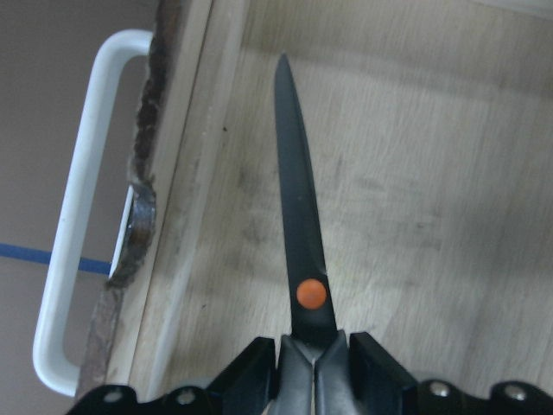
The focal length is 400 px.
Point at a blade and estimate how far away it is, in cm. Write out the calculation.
Position in the image: (314, 326)
Opposite edges: (293, 80), (315, 347)
Apparent span = √((315 - 293)² + (347 - 80)²) = 268 px
True span ≈ 10.3 cm
Distance = focal length · true span / apparent span = 400 · 10.3 / 268 = 15.4 cm
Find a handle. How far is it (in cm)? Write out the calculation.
Position in the image: (58, 373)
Opposite edges: (49, 387), (126, 30)
Apparent span = √((126 - 49)² + (387 - 30)²) = 365 px
True span ≈ 16.5 cm
Distance = focal length · true span / apparent span = 400 · 16.5 / 365 = 18.1 cm
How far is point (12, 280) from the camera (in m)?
0.313
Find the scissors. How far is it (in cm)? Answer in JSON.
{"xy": [323, 375], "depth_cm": 14.5}
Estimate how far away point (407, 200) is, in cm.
21.6
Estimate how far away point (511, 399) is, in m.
0.103
